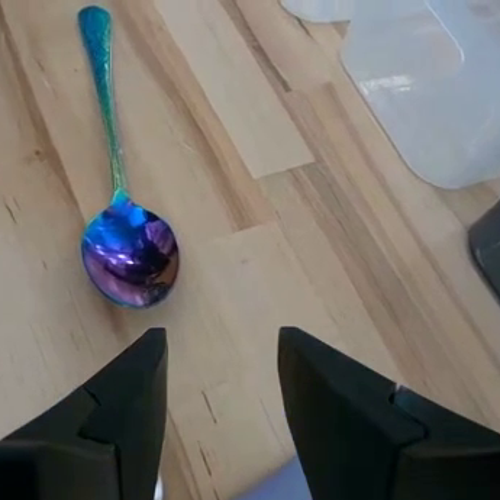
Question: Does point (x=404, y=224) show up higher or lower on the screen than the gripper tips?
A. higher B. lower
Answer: A

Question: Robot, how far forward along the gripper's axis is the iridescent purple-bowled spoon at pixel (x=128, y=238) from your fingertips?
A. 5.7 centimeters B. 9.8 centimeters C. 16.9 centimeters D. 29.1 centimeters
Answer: B

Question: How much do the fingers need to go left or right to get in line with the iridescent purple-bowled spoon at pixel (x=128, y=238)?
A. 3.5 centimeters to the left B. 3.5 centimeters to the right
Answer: A

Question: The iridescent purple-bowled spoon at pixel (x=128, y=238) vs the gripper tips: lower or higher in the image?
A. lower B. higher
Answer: B

